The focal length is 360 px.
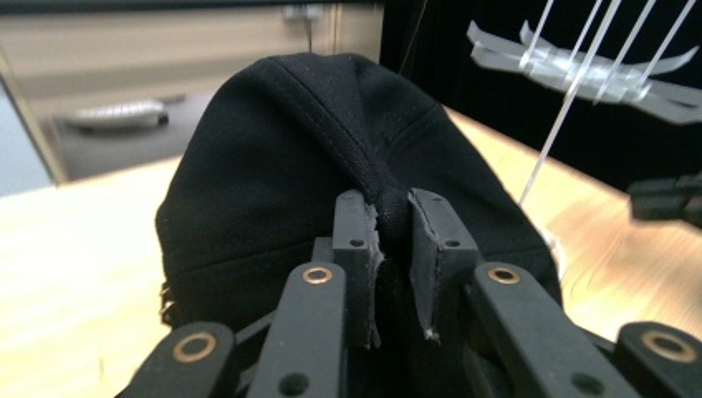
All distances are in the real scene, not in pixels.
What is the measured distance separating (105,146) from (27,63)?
52.4 cm

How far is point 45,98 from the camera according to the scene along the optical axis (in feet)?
3.705

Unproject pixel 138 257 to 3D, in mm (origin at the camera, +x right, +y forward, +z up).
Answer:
(-214, 360, -60)

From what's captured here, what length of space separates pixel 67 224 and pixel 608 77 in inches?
21.80

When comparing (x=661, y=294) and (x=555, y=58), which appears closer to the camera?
(x=555, y=58)

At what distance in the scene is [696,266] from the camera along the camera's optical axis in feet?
1.352

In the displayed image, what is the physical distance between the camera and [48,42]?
1060 mm

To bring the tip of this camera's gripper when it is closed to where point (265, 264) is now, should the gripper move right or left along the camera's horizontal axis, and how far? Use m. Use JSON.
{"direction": "left", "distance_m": 0.042}

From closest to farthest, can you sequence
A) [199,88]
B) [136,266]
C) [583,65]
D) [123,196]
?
[583,65]
[136,266]
[123,196]
[199,88]

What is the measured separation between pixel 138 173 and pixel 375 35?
61.61 inches

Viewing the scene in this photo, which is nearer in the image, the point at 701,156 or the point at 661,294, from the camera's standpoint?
the point at 661,294

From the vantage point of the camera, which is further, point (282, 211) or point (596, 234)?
point (596, 234)

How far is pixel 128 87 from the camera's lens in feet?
4.154

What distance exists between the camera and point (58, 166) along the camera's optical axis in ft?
4.079

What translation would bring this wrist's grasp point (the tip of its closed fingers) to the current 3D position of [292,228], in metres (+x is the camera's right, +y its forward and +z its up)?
(-0.032, 0.024, -0.005)

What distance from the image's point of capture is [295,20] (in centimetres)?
153.1

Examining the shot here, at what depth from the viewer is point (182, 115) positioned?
71.43 inches

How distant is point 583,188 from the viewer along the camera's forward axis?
1.739ft

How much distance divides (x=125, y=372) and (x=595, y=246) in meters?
0.496

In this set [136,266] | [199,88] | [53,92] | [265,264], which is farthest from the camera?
[199,88]

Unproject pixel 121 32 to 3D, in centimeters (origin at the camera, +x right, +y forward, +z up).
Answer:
(-74.7, 116.5, 54.4)

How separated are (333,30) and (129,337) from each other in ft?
5.338

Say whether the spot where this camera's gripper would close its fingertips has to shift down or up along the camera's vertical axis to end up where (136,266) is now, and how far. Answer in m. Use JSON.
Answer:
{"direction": "down", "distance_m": 0.060}

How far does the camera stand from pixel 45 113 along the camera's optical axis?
3.783 ft

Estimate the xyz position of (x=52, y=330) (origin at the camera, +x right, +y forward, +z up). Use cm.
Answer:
(-24.4, 29.1, -10.9)

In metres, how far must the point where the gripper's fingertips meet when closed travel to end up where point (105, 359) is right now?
0.284

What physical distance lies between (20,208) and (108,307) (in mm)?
209
